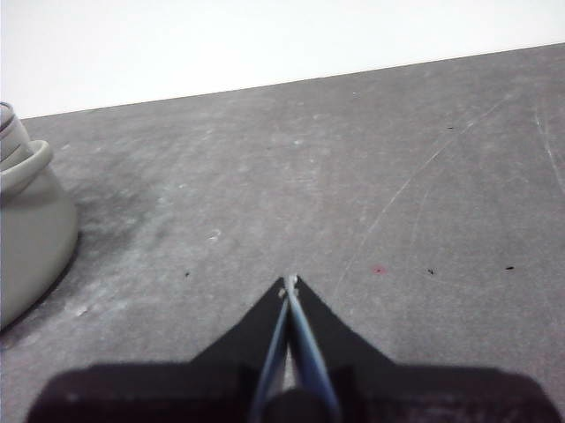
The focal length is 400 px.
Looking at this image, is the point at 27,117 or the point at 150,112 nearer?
the point at 150,112

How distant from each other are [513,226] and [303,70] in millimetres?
539

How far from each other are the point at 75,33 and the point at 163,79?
0.182m

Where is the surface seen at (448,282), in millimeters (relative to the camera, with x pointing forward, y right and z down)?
(278, 110, 50)

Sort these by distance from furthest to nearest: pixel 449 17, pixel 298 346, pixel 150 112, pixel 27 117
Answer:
pixel 27 117
pixel 150 112
pixel 449 17
pixel 298 346

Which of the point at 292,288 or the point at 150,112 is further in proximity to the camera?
the point at 150,112

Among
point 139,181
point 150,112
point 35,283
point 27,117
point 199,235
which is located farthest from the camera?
point 27,117

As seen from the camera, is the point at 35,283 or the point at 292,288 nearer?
the point at 292,288

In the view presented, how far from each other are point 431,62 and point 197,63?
17.03 inches

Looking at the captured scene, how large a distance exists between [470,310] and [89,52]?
82.6 cm

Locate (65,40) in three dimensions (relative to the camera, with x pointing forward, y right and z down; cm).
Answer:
(77.8, -43.6, -33.3)

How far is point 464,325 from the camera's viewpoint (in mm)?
248

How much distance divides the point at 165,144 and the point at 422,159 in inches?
14.74

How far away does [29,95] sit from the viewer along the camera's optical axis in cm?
85.5

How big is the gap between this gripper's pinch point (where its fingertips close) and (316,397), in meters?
0.053

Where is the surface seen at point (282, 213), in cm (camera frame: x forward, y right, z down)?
(38.7, -0.6, 0.3)

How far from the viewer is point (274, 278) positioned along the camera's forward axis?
1.027ft

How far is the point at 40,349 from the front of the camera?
0.294 m

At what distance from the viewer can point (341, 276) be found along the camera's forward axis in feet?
0.989

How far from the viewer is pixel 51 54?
79.8 cm

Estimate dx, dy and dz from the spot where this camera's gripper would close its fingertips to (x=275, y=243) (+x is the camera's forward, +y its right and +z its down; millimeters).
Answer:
(216, -12, 4)

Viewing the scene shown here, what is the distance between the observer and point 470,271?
283 millimetres

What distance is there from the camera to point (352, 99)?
618mm

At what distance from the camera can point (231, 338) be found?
87mm

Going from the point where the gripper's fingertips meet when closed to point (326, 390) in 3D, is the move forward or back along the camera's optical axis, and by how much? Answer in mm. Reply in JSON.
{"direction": "back", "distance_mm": 59}

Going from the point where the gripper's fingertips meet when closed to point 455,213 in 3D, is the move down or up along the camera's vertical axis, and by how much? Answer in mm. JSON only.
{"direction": "up", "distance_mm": 23}

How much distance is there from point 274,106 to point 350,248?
394mm
